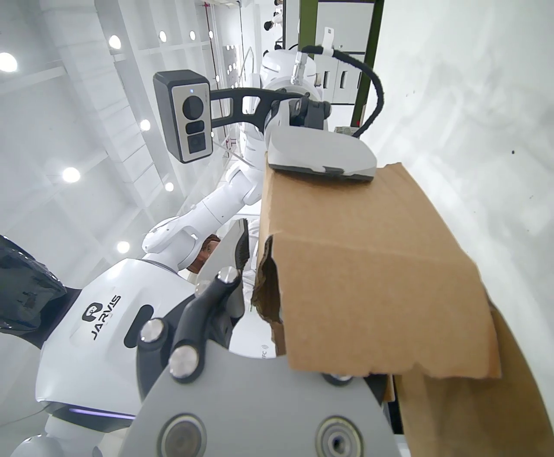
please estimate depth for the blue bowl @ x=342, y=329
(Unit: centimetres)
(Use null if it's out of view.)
null
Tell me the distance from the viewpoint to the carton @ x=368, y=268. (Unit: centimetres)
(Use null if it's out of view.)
7
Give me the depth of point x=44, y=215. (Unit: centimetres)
291
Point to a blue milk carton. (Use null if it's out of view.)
null
